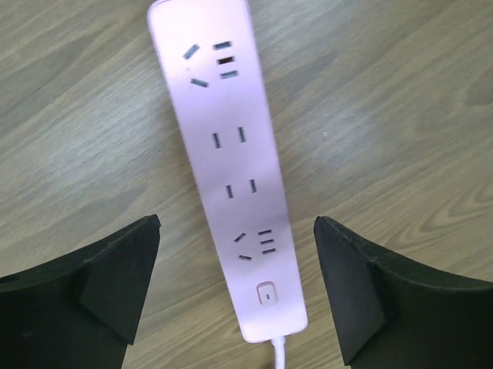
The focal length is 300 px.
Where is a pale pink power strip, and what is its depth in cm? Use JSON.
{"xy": [204, 41], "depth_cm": 13.3}
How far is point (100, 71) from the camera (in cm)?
15.8
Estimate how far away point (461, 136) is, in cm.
18.9
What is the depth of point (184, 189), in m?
0.185
